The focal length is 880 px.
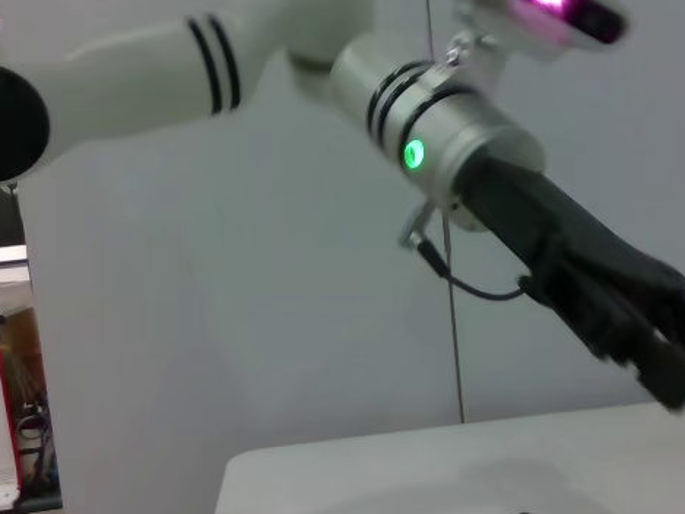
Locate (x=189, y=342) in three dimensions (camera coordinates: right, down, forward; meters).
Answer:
(-0.146, 0.081, 0.856)

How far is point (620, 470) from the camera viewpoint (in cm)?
71.6

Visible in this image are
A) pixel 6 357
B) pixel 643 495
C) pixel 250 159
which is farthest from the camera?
pixel 6 357

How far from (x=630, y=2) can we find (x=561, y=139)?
13.5cm

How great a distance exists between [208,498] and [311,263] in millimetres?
255

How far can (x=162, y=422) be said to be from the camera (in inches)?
34.28

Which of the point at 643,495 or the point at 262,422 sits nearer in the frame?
the point at 643,495

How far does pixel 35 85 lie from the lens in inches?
18.71

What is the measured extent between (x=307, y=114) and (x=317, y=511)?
349 mm

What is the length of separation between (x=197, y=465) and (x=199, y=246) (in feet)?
0.711

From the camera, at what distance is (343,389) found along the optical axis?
2.843 ft

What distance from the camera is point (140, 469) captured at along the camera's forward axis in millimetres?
879

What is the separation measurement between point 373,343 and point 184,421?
197 millimetres

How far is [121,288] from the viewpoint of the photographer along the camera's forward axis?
2.776 feet

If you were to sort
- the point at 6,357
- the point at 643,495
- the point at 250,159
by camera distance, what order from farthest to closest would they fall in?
the point at 6,357, the point at 250,159, the point at 643,495

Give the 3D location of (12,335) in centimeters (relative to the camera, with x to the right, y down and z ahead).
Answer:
(-79.5, 18.7, 219.1)

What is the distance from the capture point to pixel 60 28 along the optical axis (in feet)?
2.607

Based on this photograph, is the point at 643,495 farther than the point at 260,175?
No

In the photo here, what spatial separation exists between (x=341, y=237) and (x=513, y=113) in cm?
19.8

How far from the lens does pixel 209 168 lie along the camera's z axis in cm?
82.3

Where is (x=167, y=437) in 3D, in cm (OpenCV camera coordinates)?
(-16.9, 17.4, 87.3)

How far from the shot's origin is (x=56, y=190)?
830mm
